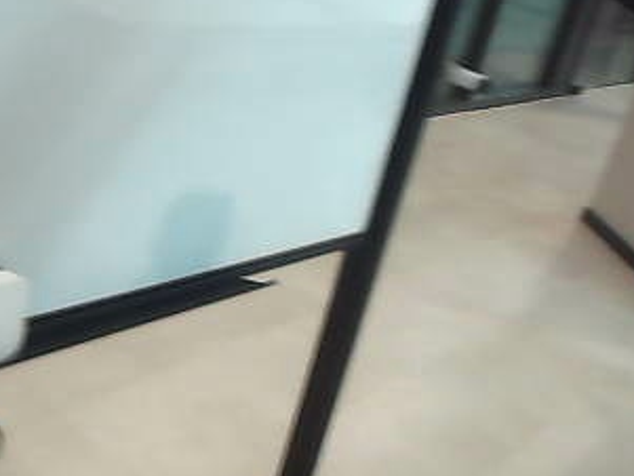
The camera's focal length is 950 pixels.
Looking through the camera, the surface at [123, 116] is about 644 millimeters away.
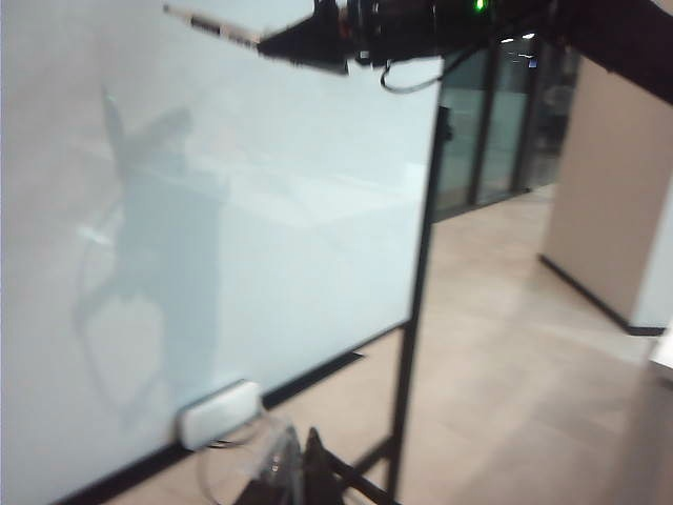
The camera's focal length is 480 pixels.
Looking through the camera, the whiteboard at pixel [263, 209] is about 689 millimeters away.
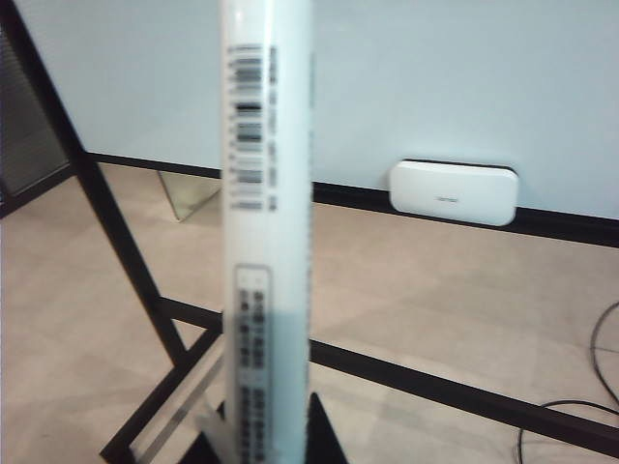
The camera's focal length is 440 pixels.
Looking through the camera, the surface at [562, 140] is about 406 millimeters away.
